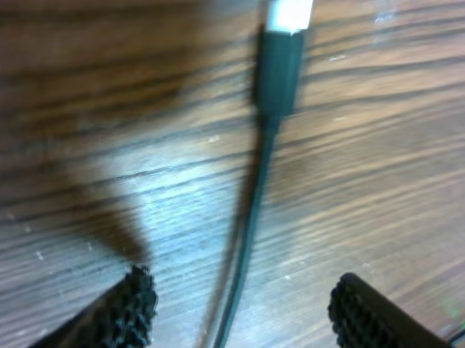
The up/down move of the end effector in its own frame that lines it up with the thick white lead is 2.9 inches up.
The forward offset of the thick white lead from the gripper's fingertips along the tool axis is 0.5 inches.
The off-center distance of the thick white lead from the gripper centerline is 0.4 inches right.
